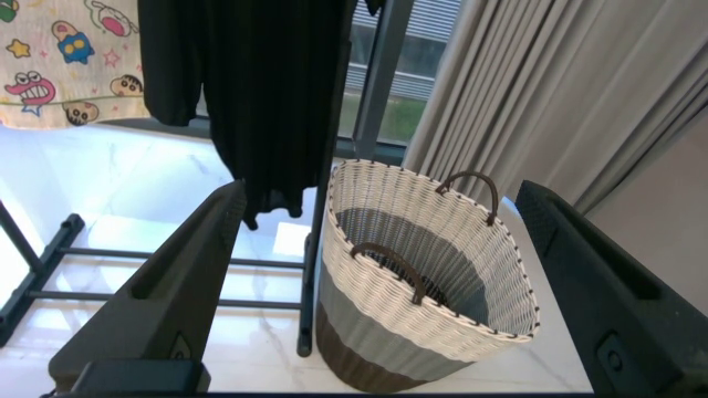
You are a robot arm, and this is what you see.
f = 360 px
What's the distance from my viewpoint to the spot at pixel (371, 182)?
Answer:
The camera is 0.908 meters from the spot at pixel (371, 182).
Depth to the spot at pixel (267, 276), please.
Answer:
Roughly 1.084 meters from the viewpoint.
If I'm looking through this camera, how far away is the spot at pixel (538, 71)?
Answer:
That's 1.108 meters.
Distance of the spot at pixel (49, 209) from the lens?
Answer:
About 1.085 meters.
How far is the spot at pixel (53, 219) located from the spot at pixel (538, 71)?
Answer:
Around 1.558 meters, point to point.
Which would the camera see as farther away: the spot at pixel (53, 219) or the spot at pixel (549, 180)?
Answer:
Probably the spot at pixel (549, 180).
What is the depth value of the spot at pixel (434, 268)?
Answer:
It's roughly 0.982 meters from the lens.
